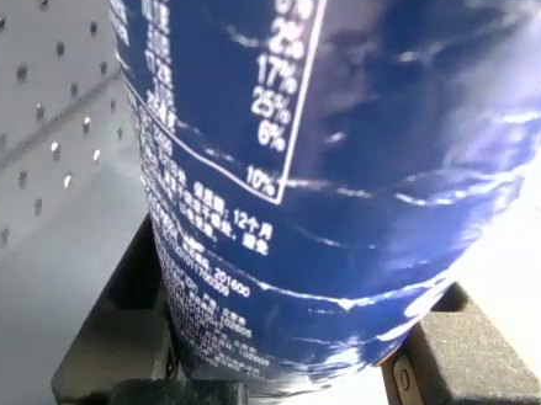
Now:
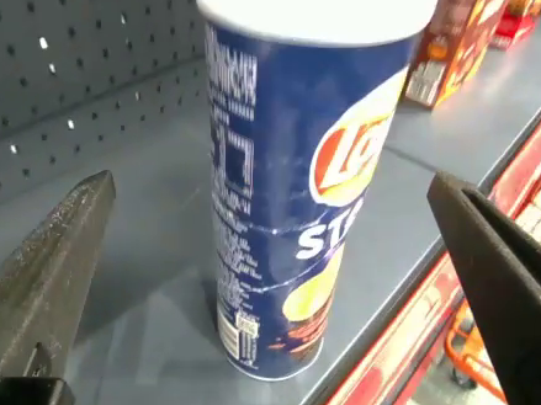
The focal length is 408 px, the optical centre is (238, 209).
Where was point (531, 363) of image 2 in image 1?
on the gripper
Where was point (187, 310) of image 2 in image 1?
out of view
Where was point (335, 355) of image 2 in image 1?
out of view
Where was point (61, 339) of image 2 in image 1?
on the gripper
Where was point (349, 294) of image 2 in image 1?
out of view
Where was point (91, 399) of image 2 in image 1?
out of view
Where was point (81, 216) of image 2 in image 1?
moved
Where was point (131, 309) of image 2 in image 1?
out of view
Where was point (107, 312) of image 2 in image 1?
out of view
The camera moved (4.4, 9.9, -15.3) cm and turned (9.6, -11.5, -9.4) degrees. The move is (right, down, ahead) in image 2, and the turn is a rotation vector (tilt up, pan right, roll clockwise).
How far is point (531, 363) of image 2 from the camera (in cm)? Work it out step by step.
In image 1: it moves with the camera, so can't triangulate
Depth ≈ 8.1 cm
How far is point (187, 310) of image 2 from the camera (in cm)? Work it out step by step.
In image 1: out of view, so can't triangulate
Depth ≈ 26.8 cm
